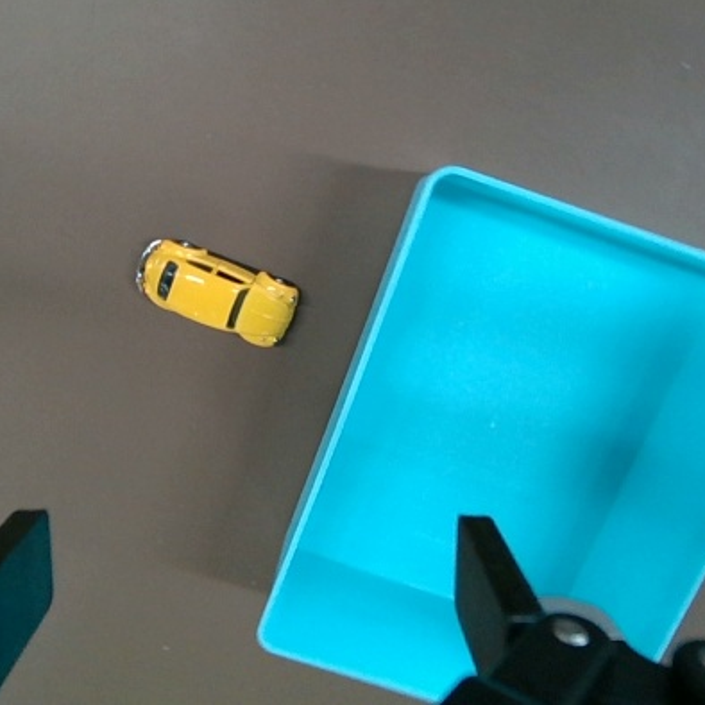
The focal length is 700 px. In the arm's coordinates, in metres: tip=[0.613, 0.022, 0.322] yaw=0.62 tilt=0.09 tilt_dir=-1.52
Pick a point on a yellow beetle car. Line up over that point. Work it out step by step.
Yellow beetle car: pixel (186, 280)
Spot straight below the gripper: (308, 274)
Error right in the image ≈ -0.077 m
Error up in the image ≈ 0.002 m
Image right, in the arm's axes = (cos(yaw), sin(yaw)) = (cos(0.62), sin(0.62)) = (0.814, 0.581)
Image up, in the arm's axes = (-sin(yaw), cos(yaw)) = (-0.581, 0.814)
Move = error right × image right + error up × image up = -0.077 × (0.814, 0.581) + 0.002 × (-0.581, 0.814) = (-0.064, -0.043) m
Target = tip + move = (0.613, 0.022) + (-0.064, -0.043) = (0.549, -0.021) m
Length of the move = √((-0.064)² + (-0.043)²) = 0.077 m
Already lined up (within 0.02 m)? 0.077 ≥ 0.02, so no
